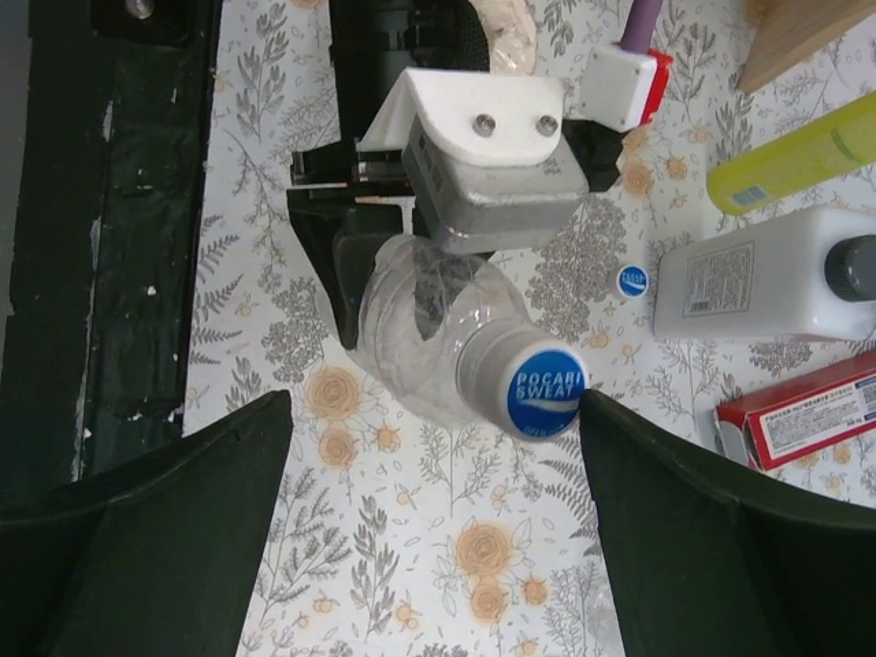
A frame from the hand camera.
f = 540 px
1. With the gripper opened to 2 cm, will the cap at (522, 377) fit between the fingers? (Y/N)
N
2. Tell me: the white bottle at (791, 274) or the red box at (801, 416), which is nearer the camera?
the white bottle
